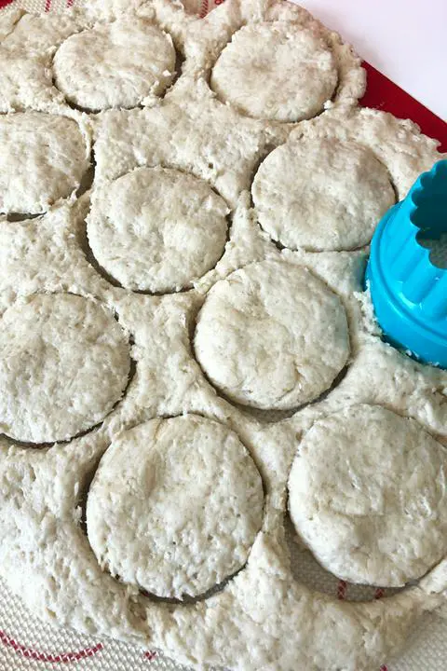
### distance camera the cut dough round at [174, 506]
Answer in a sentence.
The cut dough round at [174, 506] sits about 33.7 centimetres away.

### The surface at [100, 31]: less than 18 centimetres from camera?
no

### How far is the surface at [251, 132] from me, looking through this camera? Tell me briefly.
40.9 centimetres, roughly.

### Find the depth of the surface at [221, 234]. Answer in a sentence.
It's roughly 38.6 centimetres from the lens.

